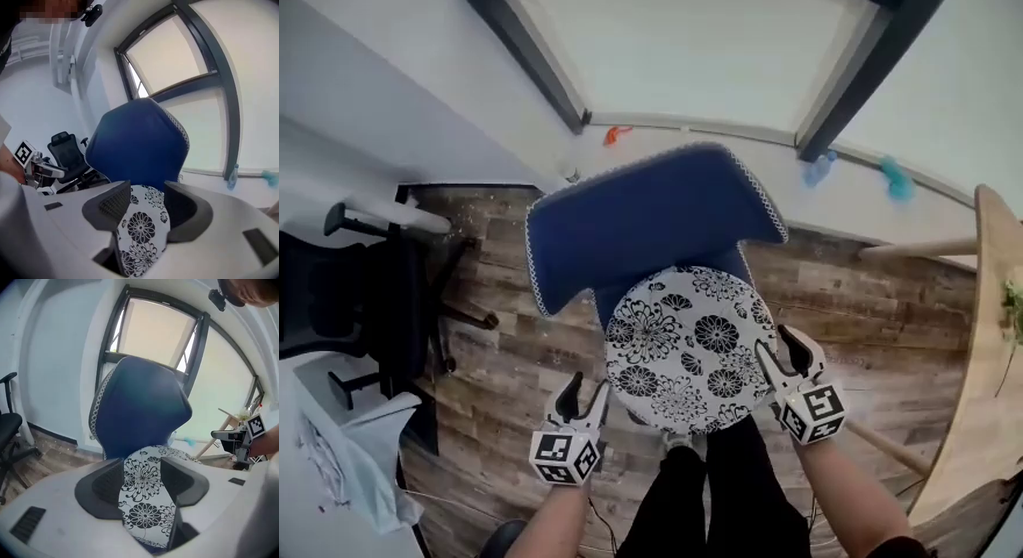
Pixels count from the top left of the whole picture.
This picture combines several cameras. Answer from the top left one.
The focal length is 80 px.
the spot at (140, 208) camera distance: 228 mm
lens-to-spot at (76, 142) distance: 1273 mm
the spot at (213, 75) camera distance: 327 mm
